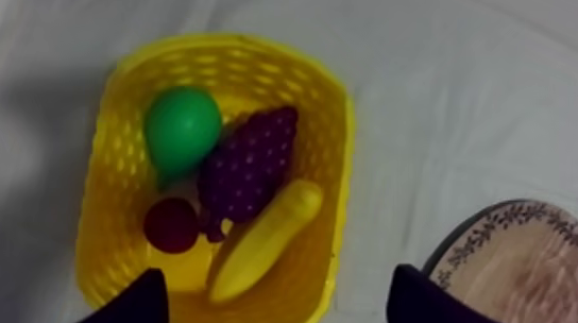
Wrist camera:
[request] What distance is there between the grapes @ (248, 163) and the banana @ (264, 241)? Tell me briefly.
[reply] The straight-line distance between the grapes @ (248, 163) and the banana @ (264, 241) is 6.6 cm.
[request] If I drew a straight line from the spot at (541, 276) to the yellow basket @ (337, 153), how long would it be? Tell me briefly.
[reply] Straight-line distance, the spot at (541, 276) to the yellow basket @ (337, 153): 32.9 cm.
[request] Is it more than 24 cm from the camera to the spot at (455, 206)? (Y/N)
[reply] Y.
